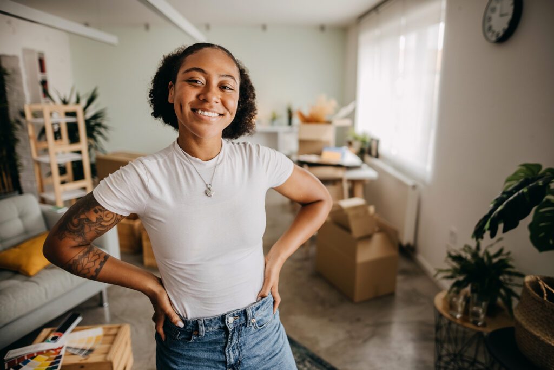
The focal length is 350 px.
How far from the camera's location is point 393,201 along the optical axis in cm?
373

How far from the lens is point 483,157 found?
92.8 inches

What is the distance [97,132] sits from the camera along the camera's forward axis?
16.6ft

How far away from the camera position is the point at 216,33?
6.22 metres

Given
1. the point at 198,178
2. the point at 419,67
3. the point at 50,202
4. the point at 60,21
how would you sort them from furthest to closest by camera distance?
the point at 50,202 > the point at 419,67 > the point at 60,21 > the point at 198,178

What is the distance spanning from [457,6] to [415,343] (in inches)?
97.4

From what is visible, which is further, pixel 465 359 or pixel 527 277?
pixel 465 359

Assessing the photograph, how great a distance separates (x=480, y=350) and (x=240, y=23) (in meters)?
5.65

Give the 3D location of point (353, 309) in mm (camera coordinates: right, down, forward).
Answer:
(573, 938, 2604)

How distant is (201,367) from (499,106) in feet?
7.44

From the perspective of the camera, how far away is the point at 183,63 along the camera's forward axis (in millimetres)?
910

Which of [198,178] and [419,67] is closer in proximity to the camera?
[198,178]

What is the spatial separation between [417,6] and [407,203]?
6.40 feet

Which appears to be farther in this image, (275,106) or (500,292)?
(275,106)

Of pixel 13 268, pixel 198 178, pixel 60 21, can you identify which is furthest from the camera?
pixel 60 21

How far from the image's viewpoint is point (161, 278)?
37.5 inches

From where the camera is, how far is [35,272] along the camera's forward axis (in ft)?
7.32

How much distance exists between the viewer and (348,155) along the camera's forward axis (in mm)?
4035

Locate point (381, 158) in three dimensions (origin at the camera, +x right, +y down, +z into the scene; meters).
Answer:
(1.36, -0.34, 4.50)

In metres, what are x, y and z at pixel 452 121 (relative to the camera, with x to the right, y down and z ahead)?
(1.40, -0.50, 2.75)

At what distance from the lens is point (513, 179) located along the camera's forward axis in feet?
5.12

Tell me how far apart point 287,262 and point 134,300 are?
138 centimetres

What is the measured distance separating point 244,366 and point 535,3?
2.28 metres
